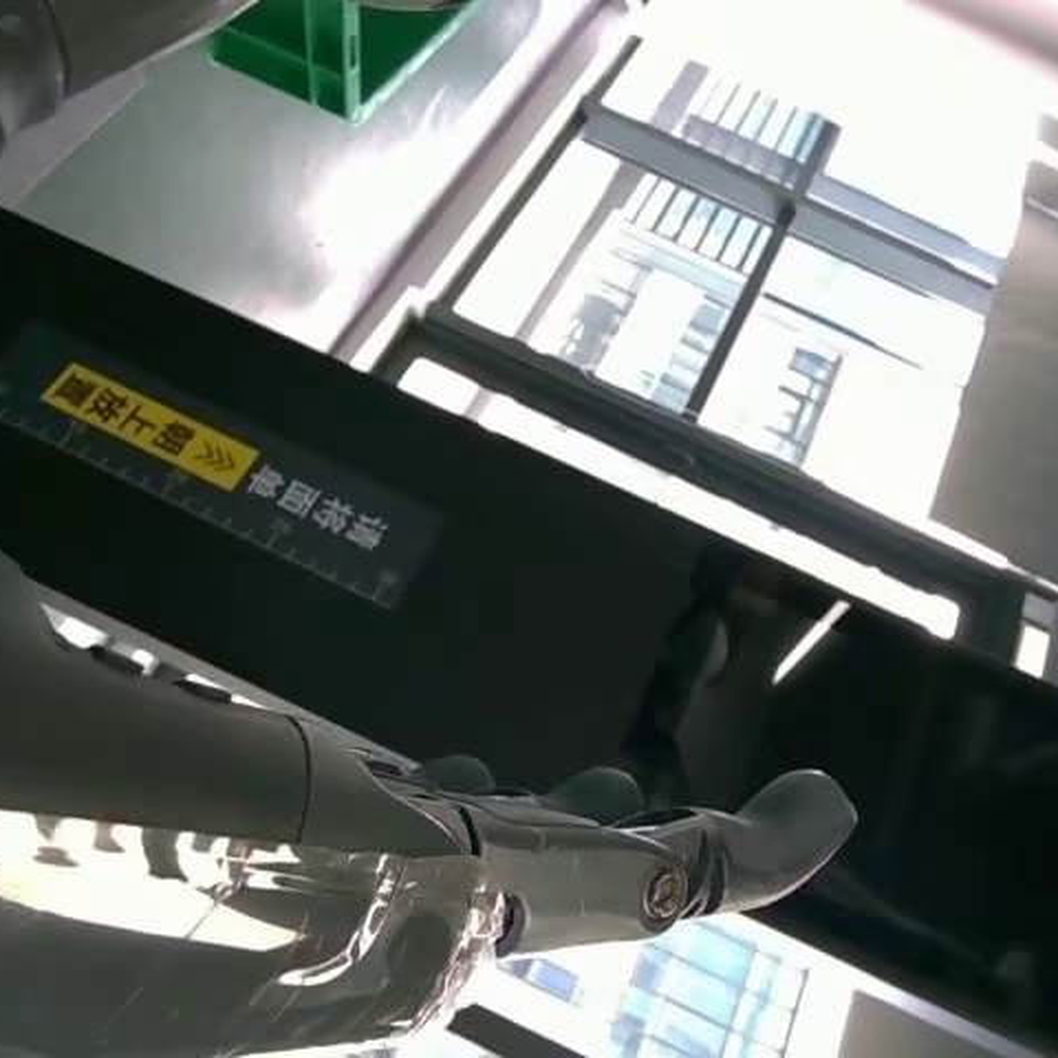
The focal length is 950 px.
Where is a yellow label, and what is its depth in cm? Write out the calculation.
Position in the image: (91, 397)
Edges: (57, 381), (245, 472)
Apparent size = sqrt((245 - 57)^2 + (472 - 381)^2) = 209 px
Actual size: about 8.6 cm
Depth = focal length * actual size / apparent size = 950 * 8.6 / 209 = 39.1 cm
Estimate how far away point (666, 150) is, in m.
3.528
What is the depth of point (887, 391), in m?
3.314
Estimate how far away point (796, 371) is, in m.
3.284
